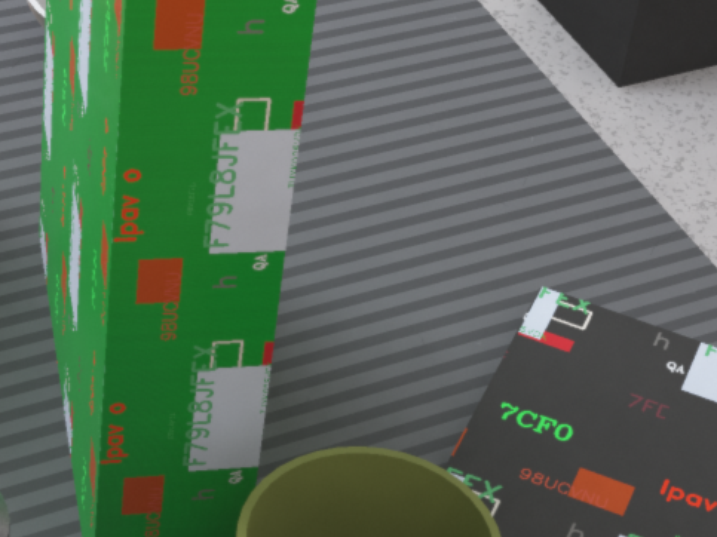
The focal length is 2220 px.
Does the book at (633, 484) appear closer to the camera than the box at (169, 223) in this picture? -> Nope.
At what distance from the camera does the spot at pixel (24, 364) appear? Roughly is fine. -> 880mm.
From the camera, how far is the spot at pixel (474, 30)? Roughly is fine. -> 1090mm.
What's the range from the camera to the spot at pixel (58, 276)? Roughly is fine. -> 860mm.
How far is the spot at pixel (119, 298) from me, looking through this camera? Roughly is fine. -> 699mm.
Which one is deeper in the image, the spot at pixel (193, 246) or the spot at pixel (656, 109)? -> The spot at pixel (656, 109).
